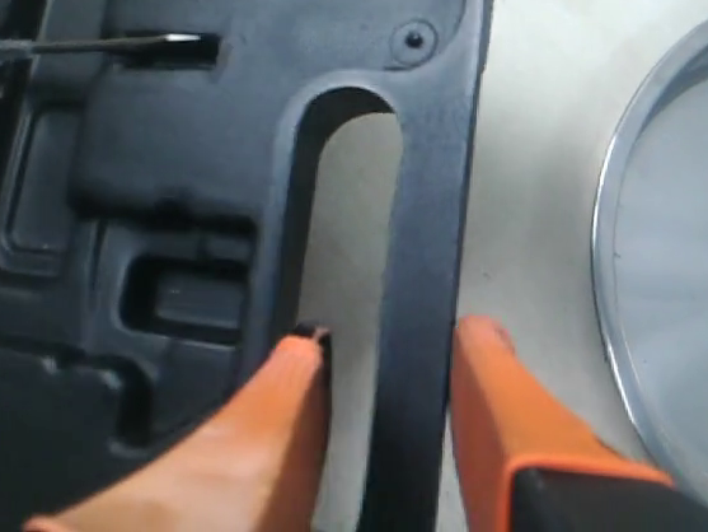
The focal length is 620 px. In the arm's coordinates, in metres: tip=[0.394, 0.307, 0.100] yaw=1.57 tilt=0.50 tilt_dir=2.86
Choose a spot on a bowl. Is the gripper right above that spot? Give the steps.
Bowl: pixel (703, 278)
Spot straight below the gripper: (393, 365)
Gap right in the image ≈ 0.152 m
Gap up in the image ≈ 0.019 m
Image right, in the arm's axes = (cos(yaw), sin(yaw)) = (cos(1.57), sin(1.57)) = (0.001, 1.000)
Image up, in the arm's axes = (-sin(yaw), cos(yaw)) = (-1.000, 0.001)
Move = gap right × image right + gap up × image up = 0.152 × (0.001, 1.000) + 0.019 × (-1.000, 0.001) = (-0.019, 0.152) m
New position = tip + move = (0.394, 0.307) + (-0.019, 0.152) = (0.375, 0.459) m
Distance to move = √((-0.019)² + 0.152²) = 0.153 m
Lined up (within 0.02 m)? 0.153 ≥ 0.02, so no
